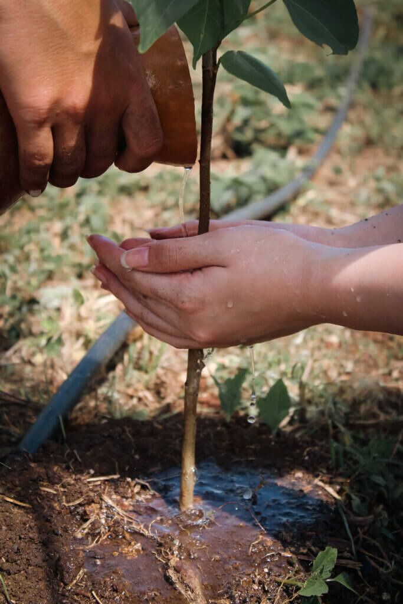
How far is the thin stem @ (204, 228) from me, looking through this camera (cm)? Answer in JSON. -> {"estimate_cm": 66.2}
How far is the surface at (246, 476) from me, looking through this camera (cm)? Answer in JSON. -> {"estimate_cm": 75.6}
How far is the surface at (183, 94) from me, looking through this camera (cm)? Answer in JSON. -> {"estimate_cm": 63.9}
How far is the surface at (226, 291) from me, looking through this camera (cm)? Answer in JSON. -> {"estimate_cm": 62.6}
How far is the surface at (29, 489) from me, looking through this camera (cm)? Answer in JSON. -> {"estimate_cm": 69.8}
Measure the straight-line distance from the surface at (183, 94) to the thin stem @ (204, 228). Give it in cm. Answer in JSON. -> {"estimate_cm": 9.3}
